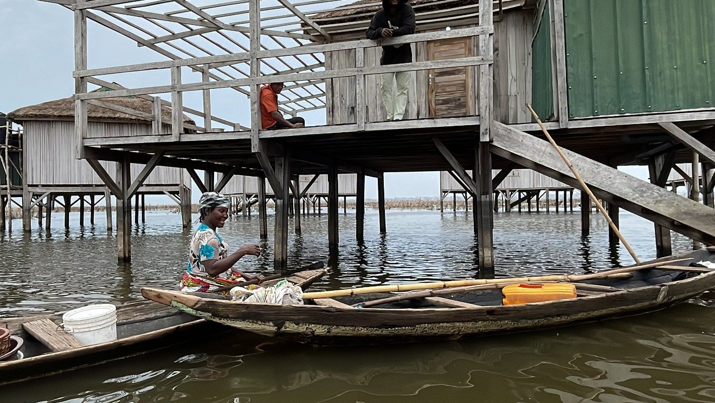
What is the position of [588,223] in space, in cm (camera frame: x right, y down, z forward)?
(717, 68, 1691)

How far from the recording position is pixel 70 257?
1282 cm

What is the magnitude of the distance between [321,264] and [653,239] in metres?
11.7

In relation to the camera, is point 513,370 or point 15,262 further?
point 15,262

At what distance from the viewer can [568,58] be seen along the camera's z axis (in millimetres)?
8472

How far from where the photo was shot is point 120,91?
9.25 metres

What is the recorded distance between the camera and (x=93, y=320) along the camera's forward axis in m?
4.27

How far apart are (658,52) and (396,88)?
3.94 meters

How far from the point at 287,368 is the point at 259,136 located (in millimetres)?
5272

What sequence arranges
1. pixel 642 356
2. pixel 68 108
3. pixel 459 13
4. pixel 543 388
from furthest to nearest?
pixel 68 108, pixel 459 13, pixel 642 356, pixel 543 388

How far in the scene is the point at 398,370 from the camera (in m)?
4.41

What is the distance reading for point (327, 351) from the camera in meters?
4.86

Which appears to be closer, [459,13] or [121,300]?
[121,300]

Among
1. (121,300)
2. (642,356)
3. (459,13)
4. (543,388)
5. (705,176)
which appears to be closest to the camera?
(543,388)

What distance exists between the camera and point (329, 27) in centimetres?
1230

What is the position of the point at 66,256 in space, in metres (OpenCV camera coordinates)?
(-7.75, 1.46, 13.06)

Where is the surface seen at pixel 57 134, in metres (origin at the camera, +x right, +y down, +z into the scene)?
(-12.81, -2.89, 20.81)

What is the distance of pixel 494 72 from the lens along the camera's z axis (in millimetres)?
11284

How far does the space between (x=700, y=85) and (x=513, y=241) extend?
8.93 metres

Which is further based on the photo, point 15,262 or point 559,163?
point 15,262

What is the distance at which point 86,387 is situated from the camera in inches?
157

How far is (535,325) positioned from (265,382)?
277cm

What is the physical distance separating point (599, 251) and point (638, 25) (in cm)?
658
